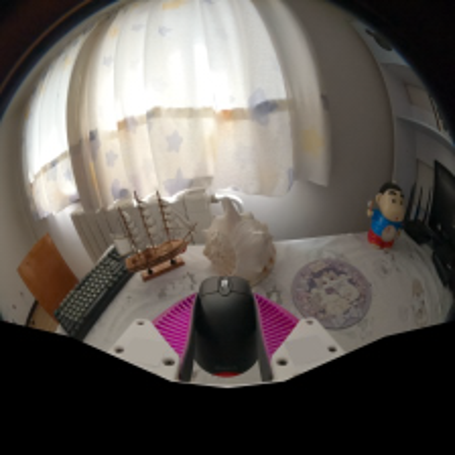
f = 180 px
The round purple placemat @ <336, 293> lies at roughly 34.2 centimetres from the camera.
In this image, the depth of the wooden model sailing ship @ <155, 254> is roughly 42.5 centimetres.
